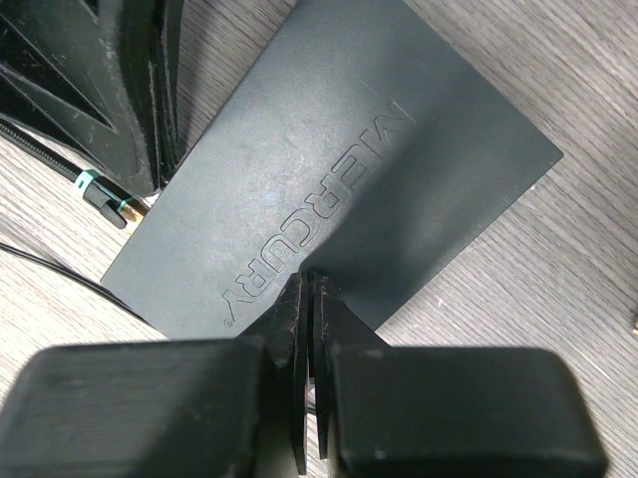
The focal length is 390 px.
Q: Depth check: is pixel 279,146 in front of pixel 41,388 from the camera's point of view? Return JSON.
A: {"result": false}
Q: Pixel 104,337 — depth in mm? Return JSON.
A: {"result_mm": 205}
Q: Estimate, in the real 3D scene, the distance from pixel 160,145 to pixel 172,203. Measure in mm. Return JSON.
A: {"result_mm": 22}
Q: Pixel 172,203 is how far from the camera in mm? Return JSON.
A: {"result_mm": 152}
Q: does pixel 160,145 sit closer to the lens than pixel 188,119 does
Return JSON.
A: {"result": true}
